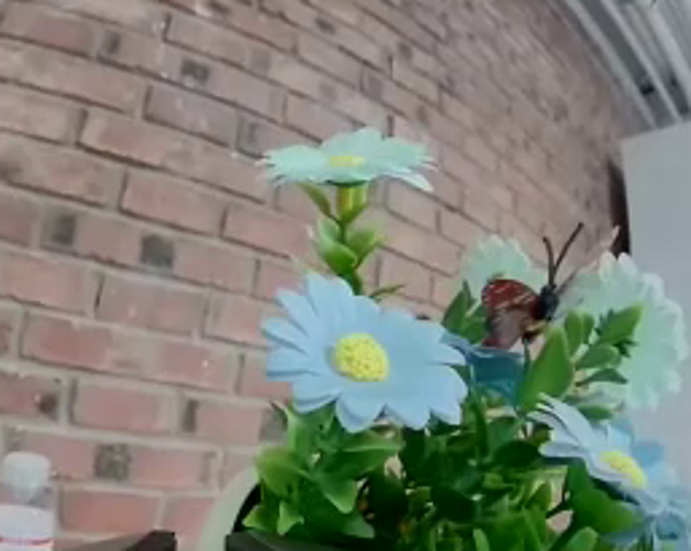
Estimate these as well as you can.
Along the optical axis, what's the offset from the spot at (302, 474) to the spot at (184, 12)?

343 mm, approximately.

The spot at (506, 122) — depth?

920 mm or so.

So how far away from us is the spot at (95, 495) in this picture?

Looks like 324 mm.

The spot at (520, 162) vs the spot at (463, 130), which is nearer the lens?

That would be the spot at (463, 130).

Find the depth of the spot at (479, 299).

It's about 152 mm away.

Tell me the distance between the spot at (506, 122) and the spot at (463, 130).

Straight line: 187 mm.

